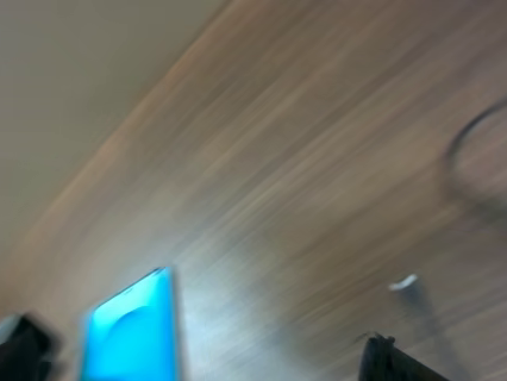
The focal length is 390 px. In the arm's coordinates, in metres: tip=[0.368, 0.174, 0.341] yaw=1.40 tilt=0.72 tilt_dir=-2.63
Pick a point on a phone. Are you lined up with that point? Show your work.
Phone: at (135, 350)
Where the gripper would land if lowered vertically: (365, 280)
Offset right in the image ~ -0.086 m
Offset up in the image ~ -0.027 m
Image right, in the arm's axes = (cos(yaw), sin(yaw)) = (cos(1.40), sin(1.40)) = (0.170, 0.985)
Image up, in the arm's axes = (-sin(yaw), cos(yaw)) = (-0.985, 0.170)
Move = offset right * image right + offset up * image up = -0.086 * (0.170, 0.985) + (-0.027) * (-0.985, 0.170) = (0.012, -0.089) m
Goal = tip + move = (0.368, 0.174) + (0.012, -0.089) = (0.380, 0.085) m
Length of the move = sqrt(0.012**2 + (-0.089)**2) = 0.090 m
Lined up (within 0.02 m)? 0.090 >= 0.02, so no
